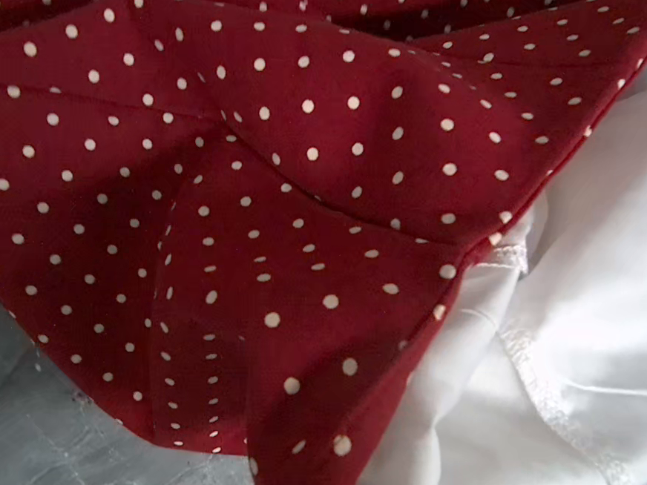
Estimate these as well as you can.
Question: Compared to the point at <512, 242>, how much farther from the lens is the point at <136, 106>? A rough figure will do. Use a full sentence.
Answer: The depth of the point at <136, 106> exceeds that of the point at <512, 242> by 4 centimetres.

Question: How far away does the point at <22, 274> sit from the point where this was shot? A rough figure will do. Use a full sentence.
Answer: From the lens, the point at <22, 274> is about 16 centimetres away.

Question: At what distance from the camera does the point at <33, 302> appear? A rough figure will do. Use a full sentence.
Answer: Measured from the camera, the point at <33, 302> is 16 centimetres away.

Question: How far off is the point at <230, 136> from whoever took this picture? A rough figure will do. Use a full sentence.
Answer: In this image, the depth of the point at <230, 136> is roughly 18 centimetres.

Question: How far is the point at <530, 203> from where the picture was taken? A rough figure will do. Use a full sentence.
Answer: Along the camera's viewing axis, the point at <530, 203> is 14 centimetres out.

Question: How far away from the viewer does the point at <594, 310> sit? A rough figure will do. Use a full sentence.
Answer: The picture puts the point at <594, 310> at a depth of 14 centimetres.

